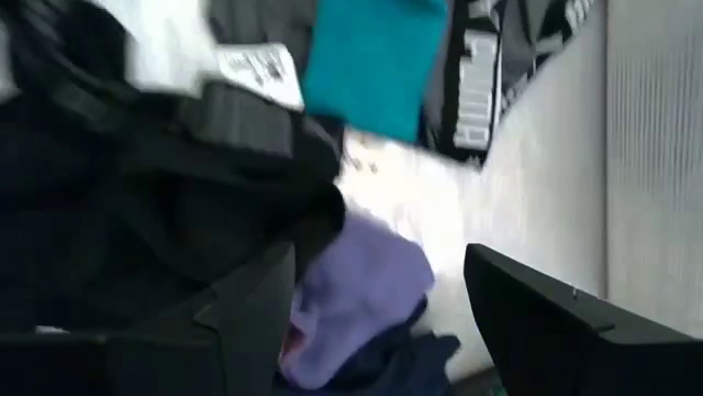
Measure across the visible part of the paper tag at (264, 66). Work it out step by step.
True size ≈ 5.3 cm
Edges: (219, 46), (298, 82)
Size in pixels = √((298 - 219)² + (82 - 46)²) = 87 px
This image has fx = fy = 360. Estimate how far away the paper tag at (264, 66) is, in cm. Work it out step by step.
Distance from the camera = focal length × true size / size in pixels = 360 × 5.3 / 87 = 21.9 cm
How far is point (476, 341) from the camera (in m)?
0.33
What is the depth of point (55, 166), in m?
0.17
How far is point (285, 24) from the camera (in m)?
0.22
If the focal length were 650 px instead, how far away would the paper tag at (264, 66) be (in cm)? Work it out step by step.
Distance from the camera = focal length × true size / size in pixels = 650 × 5.3 / 87 = 39.6 cm
